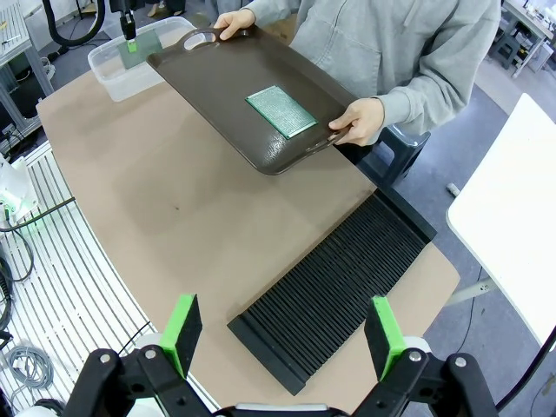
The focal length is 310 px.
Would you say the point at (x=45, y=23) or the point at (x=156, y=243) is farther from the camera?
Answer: the point at (x=45, y=23)
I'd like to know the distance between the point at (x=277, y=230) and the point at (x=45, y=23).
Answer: 2.889 m
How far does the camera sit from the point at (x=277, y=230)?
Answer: 0.674 m
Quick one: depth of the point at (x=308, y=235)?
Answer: 0.679 m
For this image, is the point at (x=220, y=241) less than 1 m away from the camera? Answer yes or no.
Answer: yes
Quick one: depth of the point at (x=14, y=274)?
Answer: 0.650 m
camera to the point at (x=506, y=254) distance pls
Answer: 0.716 m
